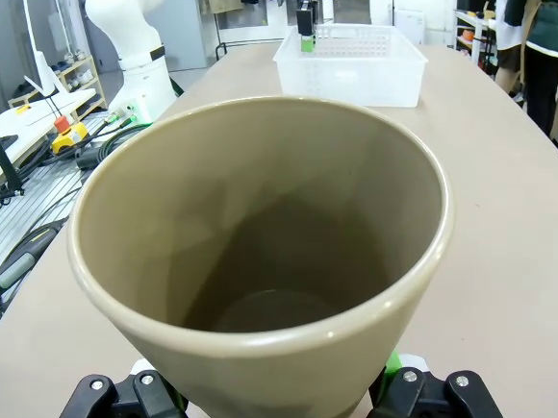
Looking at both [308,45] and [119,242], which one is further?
[308,45]

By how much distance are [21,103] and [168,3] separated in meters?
2.022

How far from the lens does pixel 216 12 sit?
3.396 meters

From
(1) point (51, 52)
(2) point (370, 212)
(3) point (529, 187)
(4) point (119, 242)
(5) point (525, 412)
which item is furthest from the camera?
(1) point (51, 52)

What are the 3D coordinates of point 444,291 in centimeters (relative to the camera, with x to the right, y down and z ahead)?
(11.9, 5.8, 22.5)

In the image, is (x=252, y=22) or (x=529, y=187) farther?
(x=252, y=22)

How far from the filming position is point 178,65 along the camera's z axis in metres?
3.801

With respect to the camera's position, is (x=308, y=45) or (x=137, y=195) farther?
(x=308, y=45)

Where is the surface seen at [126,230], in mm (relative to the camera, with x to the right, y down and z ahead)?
(-45, 6, 97)

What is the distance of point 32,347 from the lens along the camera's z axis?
8.35 inches

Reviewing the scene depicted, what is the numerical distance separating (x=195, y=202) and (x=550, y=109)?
1.958 metres

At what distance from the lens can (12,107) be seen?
2.194m

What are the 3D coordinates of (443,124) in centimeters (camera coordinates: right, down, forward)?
(22.0, -11.5, 42.3)

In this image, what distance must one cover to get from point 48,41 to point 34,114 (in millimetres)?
2388

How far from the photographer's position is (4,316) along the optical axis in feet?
0.774

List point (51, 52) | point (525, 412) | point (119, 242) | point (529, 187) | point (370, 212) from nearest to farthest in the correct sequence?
point (119, 242) → point (370, 212) → point (525, 412) → point (529, 187) → point (51, 52)

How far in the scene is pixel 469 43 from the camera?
2.382 meters

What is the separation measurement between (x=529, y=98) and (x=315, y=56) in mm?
1431

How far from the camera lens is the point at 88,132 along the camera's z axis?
793mm

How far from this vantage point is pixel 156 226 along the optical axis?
4.35 inches

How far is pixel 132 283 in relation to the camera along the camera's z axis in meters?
0.097

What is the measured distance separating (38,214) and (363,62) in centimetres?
66.5

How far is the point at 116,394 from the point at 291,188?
0.093 meters
